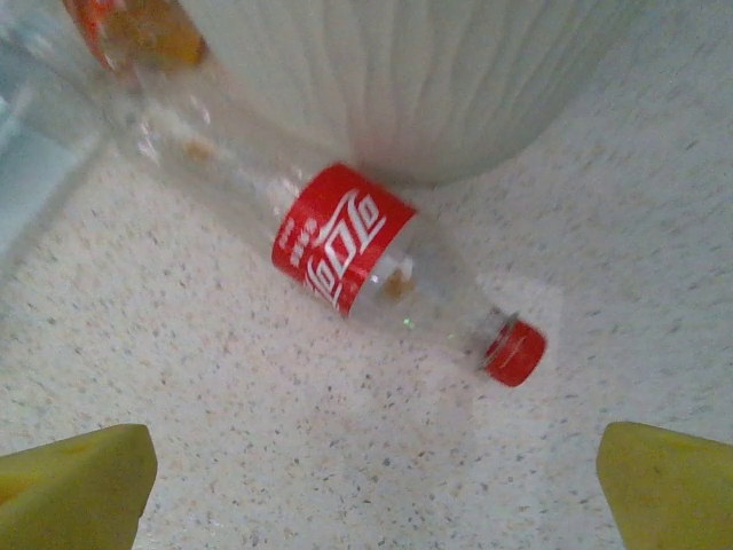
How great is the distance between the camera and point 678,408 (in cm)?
22.7

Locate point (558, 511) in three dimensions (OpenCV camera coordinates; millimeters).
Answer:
(94, 115, 220)

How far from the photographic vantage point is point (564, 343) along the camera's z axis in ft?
0.77

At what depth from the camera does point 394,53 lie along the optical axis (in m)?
0.13

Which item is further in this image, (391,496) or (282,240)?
(391,496)

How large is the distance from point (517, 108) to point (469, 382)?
135 mm

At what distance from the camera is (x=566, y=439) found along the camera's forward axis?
22.6cm

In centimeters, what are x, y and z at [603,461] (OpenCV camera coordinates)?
(4.9, 3.8, 9.3)

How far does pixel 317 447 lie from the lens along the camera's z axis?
23.2 centimetres

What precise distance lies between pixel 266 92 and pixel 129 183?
0.14m

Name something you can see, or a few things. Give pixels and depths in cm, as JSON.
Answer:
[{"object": "red-labelled Coca-Cola bottle", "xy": [344, 235], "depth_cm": 19.0}]

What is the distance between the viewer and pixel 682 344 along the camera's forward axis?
0.23m

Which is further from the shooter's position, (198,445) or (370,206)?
(198,445)

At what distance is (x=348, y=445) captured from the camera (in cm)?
23.1

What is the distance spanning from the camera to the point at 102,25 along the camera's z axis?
230mm

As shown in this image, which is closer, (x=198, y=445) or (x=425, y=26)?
(x=425, y=26)

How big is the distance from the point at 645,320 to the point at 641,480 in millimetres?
185

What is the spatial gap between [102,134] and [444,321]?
0.24 metres
